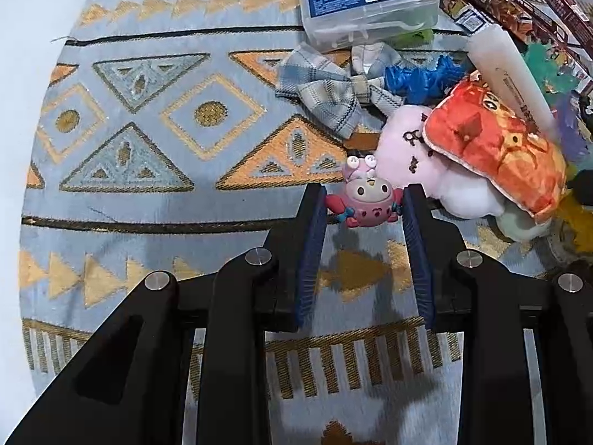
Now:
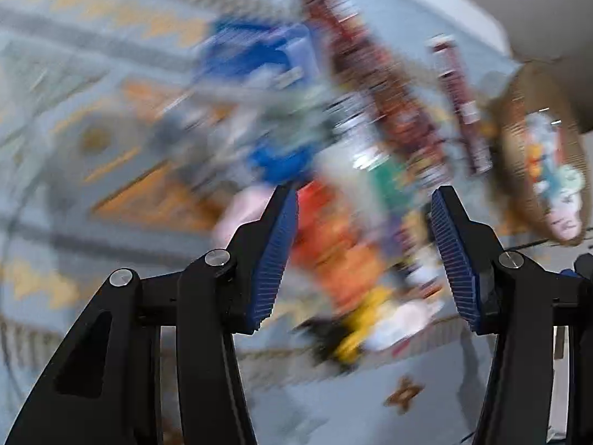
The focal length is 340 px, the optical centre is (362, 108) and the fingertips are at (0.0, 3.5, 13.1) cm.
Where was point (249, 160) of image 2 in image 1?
[386, 86]
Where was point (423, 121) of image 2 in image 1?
[543, 21]
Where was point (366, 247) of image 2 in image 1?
[543, 139]
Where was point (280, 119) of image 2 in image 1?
[404, 46]
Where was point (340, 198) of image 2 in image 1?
[497, 87]
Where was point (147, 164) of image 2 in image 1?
[275, 122]
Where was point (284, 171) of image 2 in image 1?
[425, 89]
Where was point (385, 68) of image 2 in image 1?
out of view
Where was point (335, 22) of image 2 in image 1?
out of view
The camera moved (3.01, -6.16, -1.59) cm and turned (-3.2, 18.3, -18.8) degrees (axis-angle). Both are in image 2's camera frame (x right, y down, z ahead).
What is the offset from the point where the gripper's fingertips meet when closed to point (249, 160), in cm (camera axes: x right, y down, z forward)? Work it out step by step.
Match in image 1: (386, 86)
Lens distortion: small
Corrected for the turn = (386, 86) rotated by (3.2, -18.3, 18.8) degrees = (287, 57)
Shift in y = 57 - 160 = -103 px
Pixels from centre = 57 - 108 = -51 px
Depth = (focal length · move down - pixels from centre · move ahead) / shift = (340 · (-6.16) - (-51) · (-1.59)) / (-103) = (-2094.4 - 81.09) / (-103) = -2175.49 / (-103) = 21.1 cm
Right of the camera ≈ -7.3 cm
Down from the camera ≈ 3.4 cm
Offset = (right, down, depth) - fingertips = (-7.3, 3.4, 21.1) - (0.0, 3.5, 13.1) = (-7.3, -0.1, 8.0) cm
Between the fingers? no
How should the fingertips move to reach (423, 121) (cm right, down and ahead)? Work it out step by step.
Match in image 1: (543, 21)
Lens distortion: noticeable, but triangulation still works here
Corrected for the turn = (543, 21) rotated by (3.2, -18.3, 18.8) degrees = (442, 52)
Shift in y = 52 - 121 = -69 px
Pixels from centre = 52 - 108 = -56 px
Depth = (focal length · move down - pixels from centre · move ahead) / shift = (340 · (-6.16) - (-56) · (-1.59)) / (-69) = (-2094.4 - 89.04) / (-69) = -2183.44 / (-69) = 31.6 cm
Right of the camera ≈ 5.8 cm
Down from the camera ≈ 1.3 cm
Offset = (right, down, depth) - fingertips = (5.8, 1.3, 31.6) - (0.0, 3.5, 13.1) = (5.8, -2.2, 18.5) cm
Between the fingers? no
